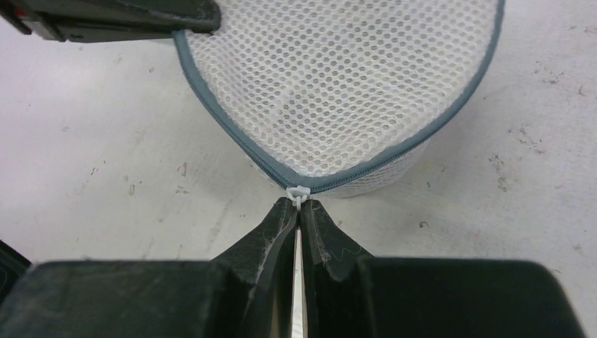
<question>Checking: how far is the spot at (247, 224) from my camera right now? Round it.</question>
<answer>Estimated at 29cm.</answer>
<question>Can you tell if the spot at (332, 54) is more than 6.7cm away from the camera?</question>
<answer>yes</answer>
<question>Find the depth of the spot at (381, 123). Round it.</question>
<answer>Depth: 14cm.</answer>
<question>Identify the one closer to the camera: the spot at (543, 232) or the spot at (247, 134).</question>
<answer>The spot at (247, 134), I think.</answer>
<question>Q: distance between the spot at (553, 46) and the spot at (543, 232)? Round it.</question>
<answer>Looks like 15cm.</answer>
<question>Could you estimate how far the spot at (589, 53) is from the camera? Round it.</question>
<answer>Roughly 25cm.</answer>
<question>What's the camera's distance to the spot at (553, 46)? Round it.</question>
<answer>Its depth is about 26cm.</answer>
